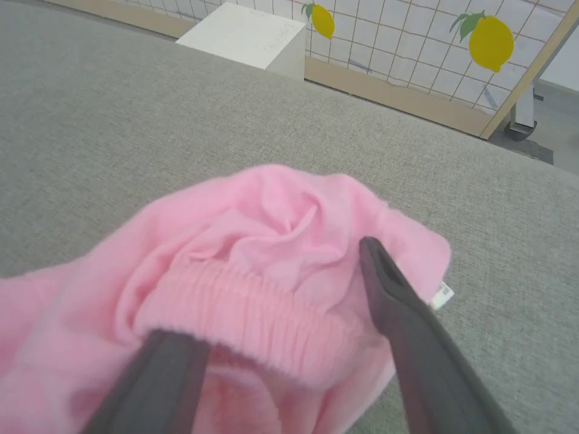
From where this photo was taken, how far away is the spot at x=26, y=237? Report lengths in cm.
14.1 cm

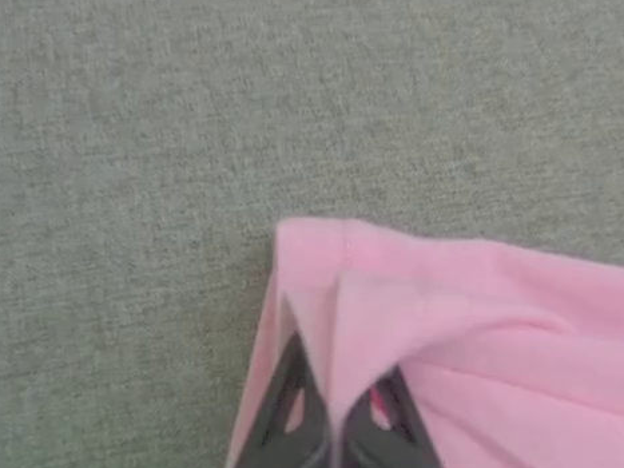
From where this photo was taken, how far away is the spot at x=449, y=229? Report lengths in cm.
13.4 cm

